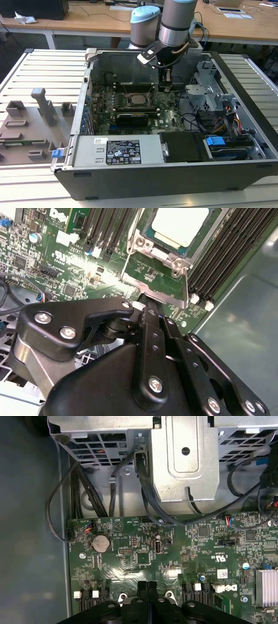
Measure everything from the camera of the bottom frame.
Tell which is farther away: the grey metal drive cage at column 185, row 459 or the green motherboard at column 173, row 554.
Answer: green motherboard
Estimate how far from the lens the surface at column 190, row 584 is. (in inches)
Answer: 7.6
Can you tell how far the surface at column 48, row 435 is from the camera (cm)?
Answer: 16.6
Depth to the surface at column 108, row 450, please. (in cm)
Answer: 16.2
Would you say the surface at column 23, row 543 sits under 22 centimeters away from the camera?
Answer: yes
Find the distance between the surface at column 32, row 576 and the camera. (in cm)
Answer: 13.7
